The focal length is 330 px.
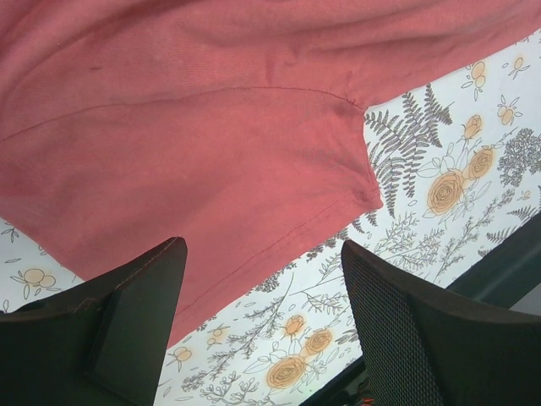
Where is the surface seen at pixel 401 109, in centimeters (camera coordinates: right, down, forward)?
(9.8, -6.9, 23.5)

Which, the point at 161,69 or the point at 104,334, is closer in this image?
the point at 104,334

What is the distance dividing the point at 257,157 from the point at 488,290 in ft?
1.11

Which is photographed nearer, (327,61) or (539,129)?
(327,61)

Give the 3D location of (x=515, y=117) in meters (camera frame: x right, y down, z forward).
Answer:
(0.216, -0.075, 0.281)

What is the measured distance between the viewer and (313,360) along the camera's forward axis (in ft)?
1.02

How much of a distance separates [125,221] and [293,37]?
0.14 metres

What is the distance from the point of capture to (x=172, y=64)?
17.1 centimetres

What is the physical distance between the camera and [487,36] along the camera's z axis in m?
0.24

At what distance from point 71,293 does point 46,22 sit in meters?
0.13

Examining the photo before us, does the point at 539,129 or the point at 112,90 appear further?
the point at 539,129

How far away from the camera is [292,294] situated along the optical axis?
26.8 cm

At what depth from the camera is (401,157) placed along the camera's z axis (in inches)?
9.92

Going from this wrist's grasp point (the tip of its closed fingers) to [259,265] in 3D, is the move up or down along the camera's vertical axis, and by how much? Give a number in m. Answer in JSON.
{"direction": "down", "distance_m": 0.025}

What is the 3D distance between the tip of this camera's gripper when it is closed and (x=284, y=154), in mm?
85

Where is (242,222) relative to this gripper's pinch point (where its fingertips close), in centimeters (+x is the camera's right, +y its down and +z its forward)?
(-1.3, -0.7, 7.5)

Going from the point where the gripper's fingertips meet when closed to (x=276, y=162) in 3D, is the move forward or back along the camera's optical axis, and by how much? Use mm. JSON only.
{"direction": "forward", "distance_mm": 66}

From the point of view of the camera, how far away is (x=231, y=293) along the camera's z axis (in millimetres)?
244

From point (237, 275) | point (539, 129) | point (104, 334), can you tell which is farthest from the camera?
point (539, 129)

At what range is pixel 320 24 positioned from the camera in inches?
7.22

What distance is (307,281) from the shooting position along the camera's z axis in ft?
0.88

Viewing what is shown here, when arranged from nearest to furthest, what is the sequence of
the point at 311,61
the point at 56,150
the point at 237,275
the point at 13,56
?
1. the point at 13,56
2. the point at 56,150
3. the point at 311,61
4. the point at 237,275

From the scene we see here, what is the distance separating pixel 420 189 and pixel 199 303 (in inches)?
7.80

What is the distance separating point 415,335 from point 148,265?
79mm

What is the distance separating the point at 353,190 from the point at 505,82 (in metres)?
0.15

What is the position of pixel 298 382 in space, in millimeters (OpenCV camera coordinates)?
(34, 170, 317)

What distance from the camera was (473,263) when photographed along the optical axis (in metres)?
0.34
